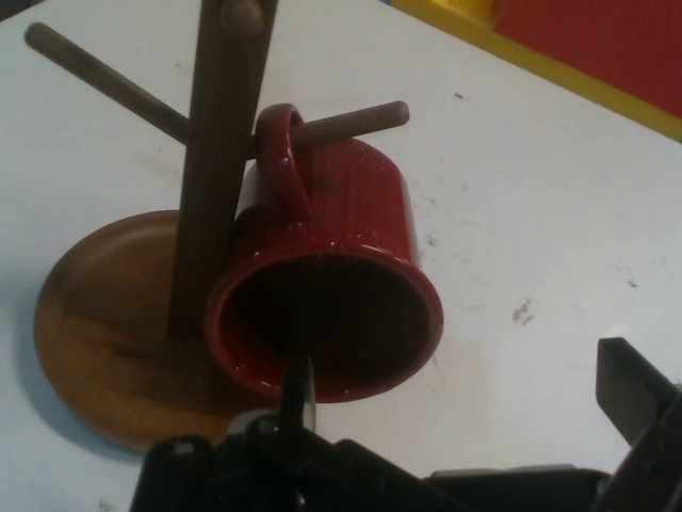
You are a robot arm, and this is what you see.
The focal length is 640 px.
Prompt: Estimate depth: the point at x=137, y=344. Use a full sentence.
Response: Measured from the camera, the point at x=137, y=344 is 32.5 cm away.

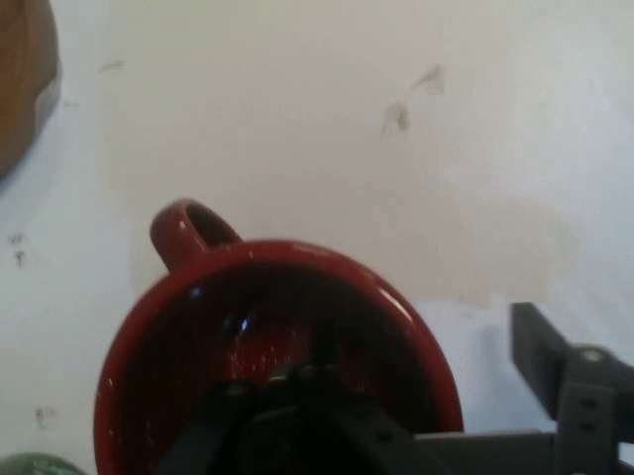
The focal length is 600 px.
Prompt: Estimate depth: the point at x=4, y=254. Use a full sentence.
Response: Measured from the camera, the point at x=4, y=254 is 27.6 cm away.

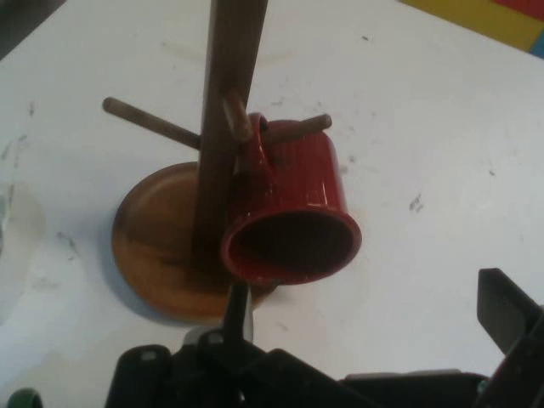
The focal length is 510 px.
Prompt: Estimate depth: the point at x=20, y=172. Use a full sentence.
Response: Measured from the camera, the point at x=20, y=172 is 45.0 cm away.

